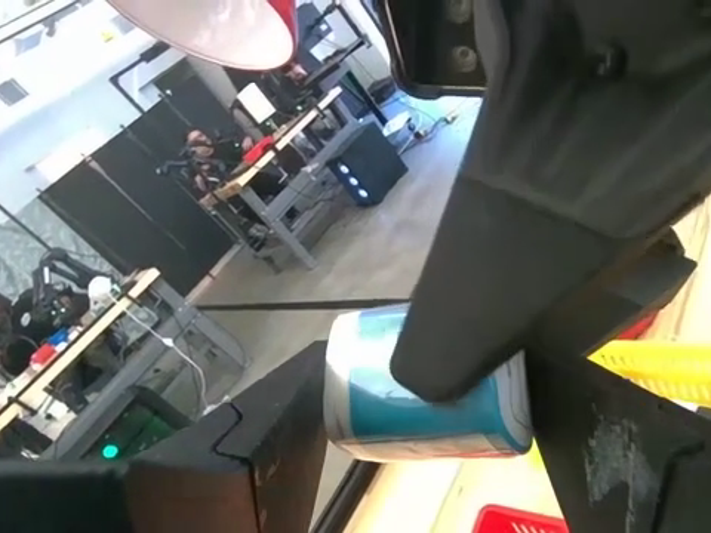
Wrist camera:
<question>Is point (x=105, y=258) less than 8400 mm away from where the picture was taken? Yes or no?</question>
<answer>Yes</answer>
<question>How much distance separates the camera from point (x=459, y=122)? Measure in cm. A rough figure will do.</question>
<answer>423 cm</answer>
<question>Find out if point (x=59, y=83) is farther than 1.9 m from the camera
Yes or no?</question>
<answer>Yes</answer>
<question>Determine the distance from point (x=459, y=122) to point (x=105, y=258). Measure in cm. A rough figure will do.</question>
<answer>317 cm</answer>
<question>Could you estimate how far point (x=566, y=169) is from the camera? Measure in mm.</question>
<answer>68 mm</answer>
